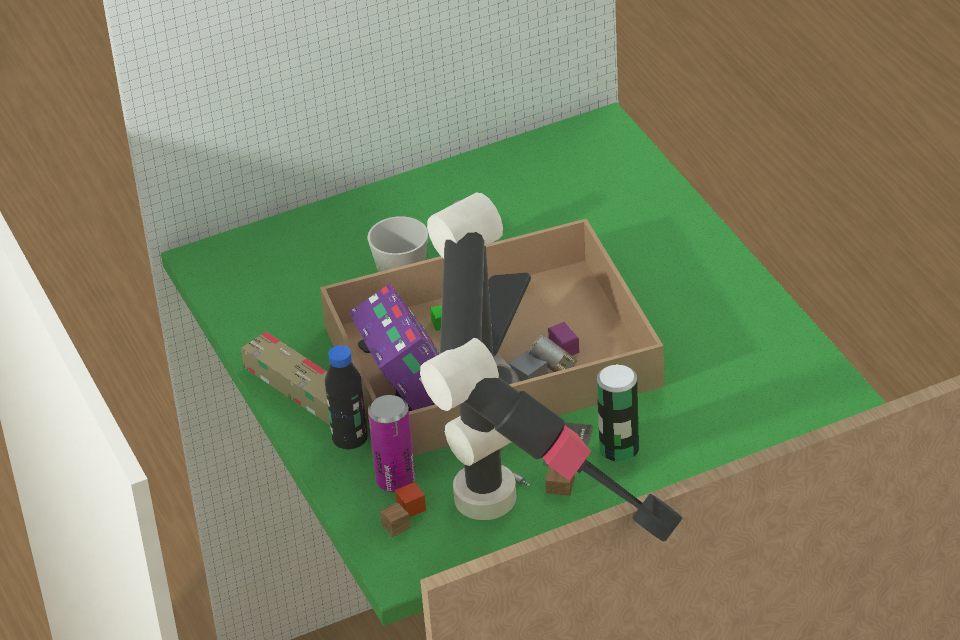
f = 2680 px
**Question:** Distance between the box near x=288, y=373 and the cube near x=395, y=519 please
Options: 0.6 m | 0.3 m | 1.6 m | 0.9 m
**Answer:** 0.3 m

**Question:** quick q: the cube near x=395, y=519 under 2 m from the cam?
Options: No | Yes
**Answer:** No

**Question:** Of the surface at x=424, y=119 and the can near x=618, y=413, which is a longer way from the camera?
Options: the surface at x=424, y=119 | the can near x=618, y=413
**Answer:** the surface at x=424, y=119

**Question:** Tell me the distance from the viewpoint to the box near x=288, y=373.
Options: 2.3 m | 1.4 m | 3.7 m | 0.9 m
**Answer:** 3.7 m

